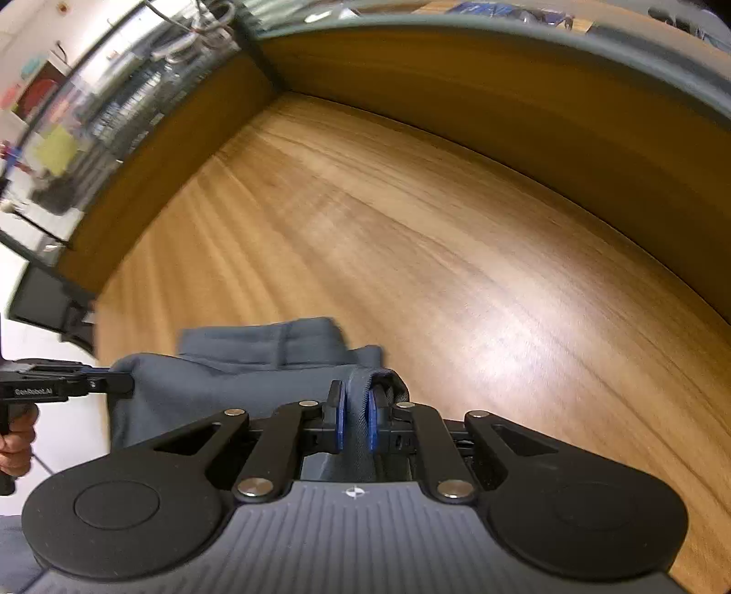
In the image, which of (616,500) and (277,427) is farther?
(277,427)

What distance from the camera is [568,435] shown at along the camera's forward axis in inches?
6.80

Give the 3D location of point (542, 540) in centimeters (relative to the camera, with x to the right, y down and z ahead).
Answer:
(2.7, 3.6, 4.1)

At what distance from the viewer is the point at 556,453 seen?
0.07 m

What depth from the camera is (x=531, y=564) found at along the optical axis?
0.04m

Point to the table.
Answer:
(457,251)

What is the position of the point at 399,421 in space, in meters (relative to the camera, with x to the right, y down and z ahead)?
(0.009, 0.033, 0.103)

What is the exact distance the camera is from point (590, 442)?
0.17m

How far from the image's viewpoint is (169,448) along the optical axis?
0.07 metres

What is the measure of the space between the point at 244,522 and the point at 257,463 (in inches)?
0.76

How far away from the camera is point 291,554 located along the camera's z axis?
4.1 cm

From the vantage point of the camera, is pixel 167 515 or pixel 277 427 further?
pixel 277 427

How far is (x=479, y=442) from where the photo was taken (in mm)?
79

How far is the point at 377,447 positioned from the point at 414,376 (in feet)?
0.45

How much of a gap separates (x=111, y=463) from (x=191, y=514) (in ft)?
0.09

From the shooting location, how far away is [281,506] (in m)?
0.05

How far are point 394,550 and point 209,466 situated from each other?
4.2 cm

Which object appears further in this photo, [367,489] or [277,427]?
[277,427]
